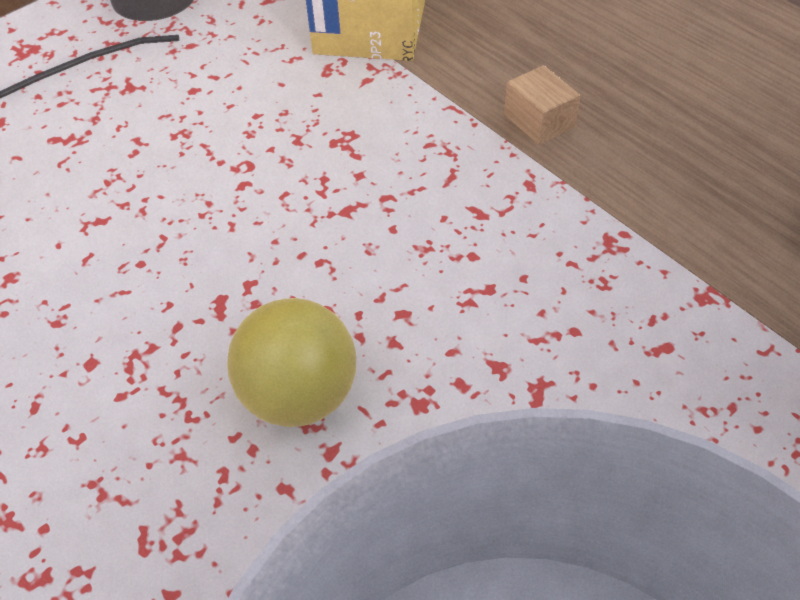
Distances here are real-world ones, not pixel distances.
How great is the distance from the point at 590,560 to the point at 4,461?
0.259 m

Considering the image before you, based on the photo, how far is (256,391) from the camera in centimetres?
34.7

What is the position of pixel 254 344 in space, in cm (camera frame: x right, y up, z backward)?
(-6.0, -1.8, -34.7)

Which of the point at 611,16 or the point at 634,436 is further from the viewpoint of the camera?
the point at 611,16

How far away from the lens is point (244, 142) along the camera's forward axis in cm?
50.0

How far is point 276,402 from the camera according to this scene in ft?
1.138

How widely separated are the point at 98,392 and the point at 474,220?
212 mm

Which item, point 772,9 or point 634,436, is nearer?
point 634,436

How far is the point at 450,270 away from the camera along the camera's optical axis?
1.433ft

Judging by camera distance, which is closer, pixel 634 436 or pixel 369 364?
pixel 634 436

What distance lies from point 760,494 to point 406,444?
4.12 inches

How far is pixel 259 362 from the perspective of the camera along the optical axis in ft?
1.130

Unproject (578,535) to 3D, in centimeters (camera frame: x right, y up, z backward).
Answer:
(6.7, -8.9, -31.6)

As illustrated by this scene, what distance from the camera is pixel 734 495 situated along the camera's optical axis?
25.4 centimetres

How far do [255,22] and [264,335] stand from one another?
307 mm

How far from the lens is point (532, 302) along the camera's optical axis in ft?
1.388

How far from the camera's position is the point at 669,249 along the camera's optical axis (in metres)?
0.441
